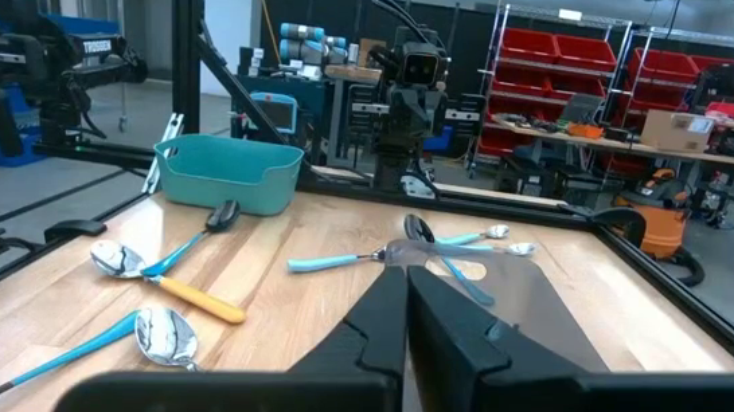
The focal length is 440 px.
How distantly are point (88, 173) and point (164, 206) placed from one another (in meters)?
3.11

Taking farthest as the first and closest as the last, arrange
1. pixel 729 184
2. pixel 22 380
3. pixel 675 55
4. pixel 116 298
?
pixel 675 55 → pixel 729 184 → pixel 116 298 → pixel 22 380

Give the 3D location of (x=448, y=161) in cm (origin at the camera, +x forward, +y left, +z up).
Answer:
(420.9, -78.2, 42.6)

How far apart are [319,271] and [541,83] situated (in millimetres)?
4249

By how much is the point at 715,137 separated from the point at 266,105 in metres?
2.94

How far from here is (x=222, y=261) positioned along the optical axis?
48.9cm

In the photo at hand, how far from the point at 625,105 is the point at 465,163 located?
1.51 meters

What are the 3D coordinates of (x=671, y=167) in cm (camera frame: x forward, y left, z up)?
(300.0, -209.8, 26.9)

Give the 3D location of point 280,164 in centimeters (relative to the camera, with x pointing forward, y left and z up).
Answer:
(71.1, 14.1, 6.8)

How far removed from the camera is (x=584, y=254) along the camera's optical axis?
2.118 feet

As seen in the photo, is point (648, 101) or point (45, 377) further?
point (648, 101)

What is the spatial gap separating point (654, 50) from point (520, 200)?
4104 millimetres

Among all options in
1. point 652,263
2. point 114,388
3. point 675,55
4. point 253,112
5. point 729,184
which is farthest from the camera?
point 675,55

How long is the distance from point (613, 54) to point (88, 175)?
458.8cm

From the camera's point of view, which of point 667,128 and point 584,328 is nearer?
point 584,328

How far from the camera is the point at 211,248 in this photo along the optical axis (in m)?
0.51

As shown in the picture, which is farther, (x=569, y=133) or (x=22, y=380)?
(x=569, y=133)

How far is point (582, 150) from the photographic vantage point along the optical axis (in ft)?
9.82

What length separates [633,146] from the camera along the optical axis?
2.78 m

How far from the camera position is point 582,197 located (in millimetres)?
2863

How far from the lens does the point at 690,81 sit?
379.9 cm

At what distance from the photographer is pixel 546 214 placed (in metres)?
0.76

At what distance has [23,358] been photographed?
313mm
